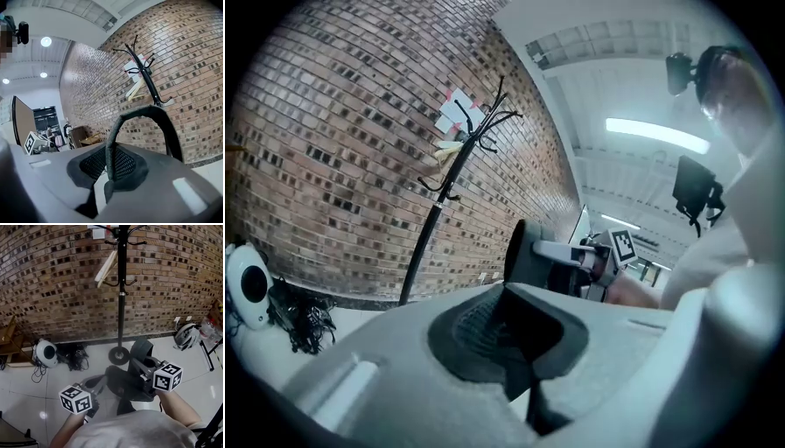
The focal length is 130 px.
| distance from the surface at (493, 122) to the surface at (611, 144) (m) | 2.20 |
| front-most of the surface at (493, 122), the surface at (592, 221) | surface at (493, 122) |
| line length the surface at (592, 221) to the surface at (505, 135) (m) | 4.89 |
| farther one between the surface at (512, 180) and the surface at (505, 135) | surface at (512, 180) |
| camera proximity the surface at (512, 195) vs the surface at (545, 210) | surface at (512, 195) |
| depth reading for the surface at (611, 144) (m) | 1.74 |
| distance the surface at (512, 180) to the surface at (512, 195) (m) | 0.15 |
